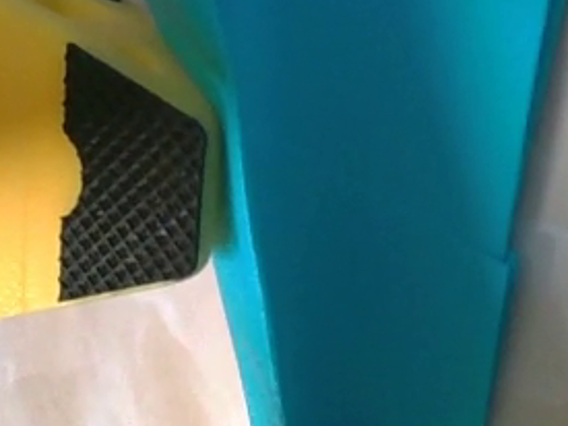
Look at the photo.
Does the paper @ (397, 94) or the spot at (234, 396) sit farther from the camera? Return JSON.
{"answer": "spot at (234, 396)"}
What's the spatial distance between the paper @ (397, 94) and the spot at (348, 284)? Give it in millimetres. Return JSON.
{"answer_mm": 20}
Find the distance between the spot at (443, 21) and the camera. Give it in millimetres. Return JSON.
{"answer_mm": 74}
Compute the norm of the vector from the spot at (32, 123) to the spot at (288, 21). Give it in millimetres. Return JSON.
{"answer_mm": 26}
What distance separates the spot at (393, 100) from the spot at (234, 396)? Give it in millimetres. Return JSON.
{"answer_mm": 58}
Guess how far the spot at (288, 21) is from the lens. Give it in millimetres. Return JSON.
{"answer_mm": 79}
